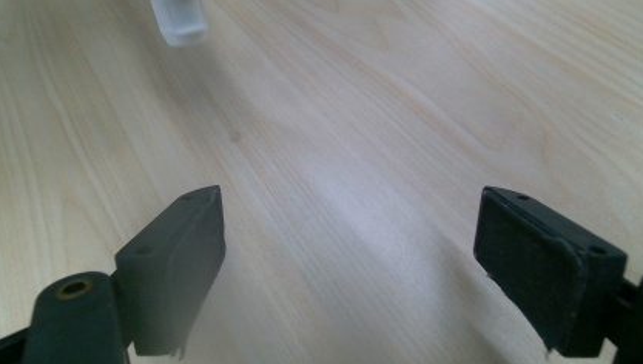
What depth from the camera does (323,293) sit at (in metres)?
0.122

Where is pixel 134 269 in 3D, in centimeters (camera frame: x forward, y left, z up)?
(6.2, 3.5, -1.6)

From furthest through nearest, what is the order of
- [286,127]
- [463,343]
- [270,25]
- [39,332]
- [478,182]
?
[270,25] → [286,127] → [478,182] → [463,343] → [39,332]

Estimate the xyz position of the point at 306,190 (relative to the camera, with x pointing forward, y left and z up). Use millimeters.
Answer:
(140, 6, -4)

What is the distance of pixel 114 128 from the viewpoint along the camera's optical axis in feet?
0.551

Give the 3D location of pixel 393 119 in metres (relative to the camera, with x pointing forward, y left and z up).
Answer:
(0.151, -0.033, 0.028)

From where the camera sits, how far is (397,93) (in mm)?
157

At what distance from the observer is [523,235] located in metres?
0.075

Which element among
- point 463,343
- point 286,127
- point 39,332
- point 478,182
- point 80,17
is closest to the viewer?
point 39,332

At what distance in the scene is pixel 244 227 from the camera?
0.136 metres

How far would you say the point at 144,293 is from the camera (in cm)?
6.2

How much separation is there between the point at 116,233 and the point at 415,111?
0.461 feet

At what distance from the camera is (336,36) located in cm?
17.8

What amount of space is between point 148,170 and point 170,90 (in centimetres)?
4.8

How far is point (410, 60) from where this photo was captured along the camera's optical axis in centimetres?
16.4

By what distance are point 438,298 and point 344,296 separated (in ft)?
0.108

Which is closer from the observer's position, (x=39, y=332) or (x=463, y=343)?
(x=39, y=332)

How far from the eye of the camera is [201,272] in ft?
0.264

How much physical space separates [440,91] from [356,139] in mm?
46

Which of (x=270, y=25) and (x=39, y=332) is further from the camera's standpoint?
(x=270, y=25)

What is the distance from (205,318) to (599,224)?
0.147 metres

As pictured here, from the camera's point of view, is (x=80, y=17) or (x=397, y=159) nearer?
(x=397, y=159)

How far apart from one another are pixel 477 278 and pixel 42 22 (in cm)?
29.1
